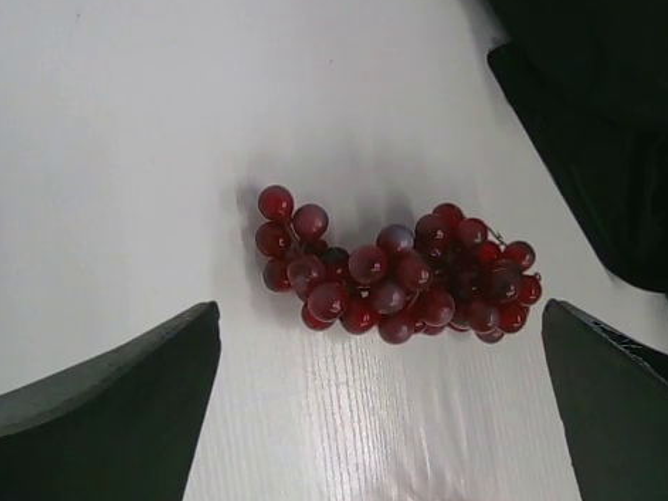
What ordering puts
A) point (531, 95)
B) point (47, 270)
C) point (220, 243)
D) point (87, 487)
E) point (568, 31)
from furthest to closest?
point (531, 95), point (568, 31), point (220, 243), point (47, 270), point (87, 487)

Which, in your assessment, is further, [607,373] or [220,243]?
[220,243]

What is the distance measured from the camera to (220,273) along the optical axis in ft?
1.04

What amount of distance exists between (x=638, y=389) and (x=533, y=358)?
32.3cm

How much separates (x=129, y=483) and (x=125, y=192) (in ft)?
0.75

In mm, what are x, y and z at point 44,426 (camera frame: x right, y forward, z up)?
(-38, 78, -23)

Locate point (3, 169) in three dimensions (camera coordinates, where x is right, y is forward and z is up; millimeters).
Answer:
(-161, 285, 40)

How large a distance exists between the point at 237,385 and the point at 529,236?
0.24 meters

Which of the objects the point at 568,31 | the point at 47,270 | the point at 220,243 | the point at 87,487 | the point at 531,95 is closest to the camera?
the point at 87,487

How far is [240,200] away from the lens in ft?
1.07

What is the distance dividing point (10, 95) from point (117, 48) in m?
0.06

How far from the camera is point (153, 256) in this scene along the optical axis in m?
0.30

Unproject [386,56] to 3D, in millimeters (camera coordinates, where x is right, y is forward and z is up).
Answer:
(37, 381, 135)

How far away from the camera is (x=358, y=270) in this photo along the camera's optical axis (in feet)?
0.93

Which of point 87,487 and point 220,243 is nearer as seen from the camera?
point 87,487

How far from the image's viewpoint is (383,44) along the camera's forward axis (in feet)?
1.25

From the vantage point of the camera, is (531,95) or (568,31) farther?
(531,95)

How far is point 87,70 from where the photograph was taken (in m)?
0.31

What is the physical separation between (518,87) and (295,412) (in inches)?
11.38

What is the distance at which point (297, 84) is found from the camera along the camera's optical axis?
35.2 cm

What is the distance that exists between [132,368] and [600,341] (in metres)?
0.09

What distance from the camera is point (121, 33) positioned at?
31.6 centimetres

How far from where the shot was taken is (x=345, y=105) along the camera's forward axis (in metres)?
0.36
